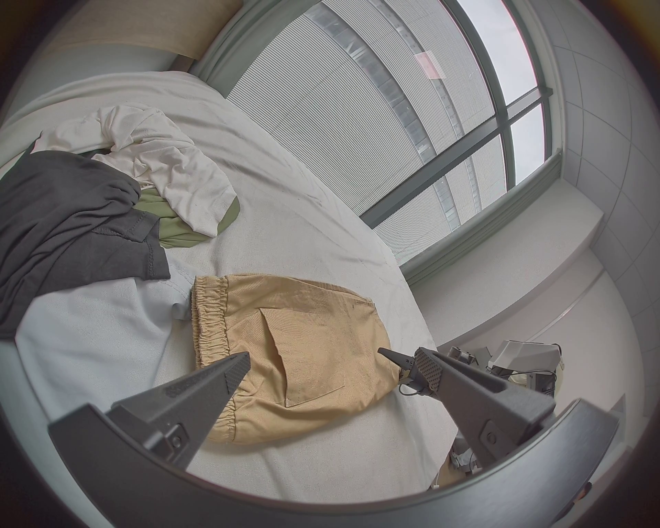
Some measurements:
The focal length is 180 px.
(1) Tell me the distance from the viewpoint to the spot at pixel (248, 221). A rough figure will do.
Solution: 31cm
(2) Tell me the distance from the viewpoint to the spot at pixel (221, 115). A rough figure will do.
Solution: 47cm
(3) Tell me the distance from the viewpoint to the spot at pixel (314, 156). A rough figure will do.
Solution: 105cm
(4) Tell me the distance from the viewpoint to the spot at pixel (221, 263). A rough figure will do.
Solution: 23cm
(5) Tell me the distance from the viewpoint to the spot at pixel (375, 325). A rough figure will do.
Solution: 47cm
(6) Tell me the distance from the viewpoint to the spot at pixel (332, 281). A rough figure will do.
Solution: 43cm
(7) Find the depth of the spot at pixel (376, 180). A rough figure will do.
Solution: 127cm
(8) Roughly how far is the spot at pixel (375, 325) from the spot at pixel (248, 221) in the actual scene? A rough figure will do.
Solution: 41cm
